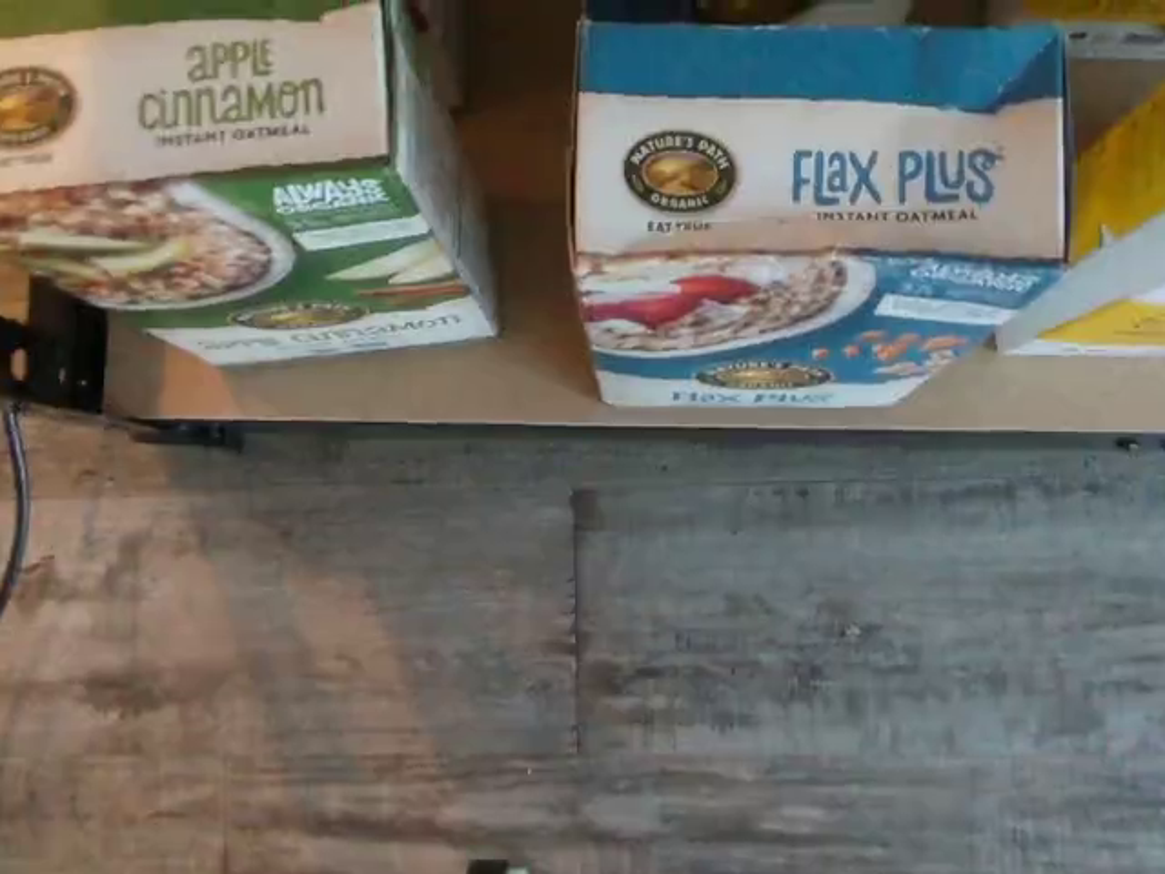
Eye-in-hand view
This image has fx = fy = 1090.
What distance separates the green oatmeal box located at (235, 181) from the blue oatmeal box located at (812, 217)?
approximately 5.8 inches
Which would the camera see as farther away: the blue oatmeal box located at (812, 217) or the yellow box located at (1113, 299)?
the yellow box
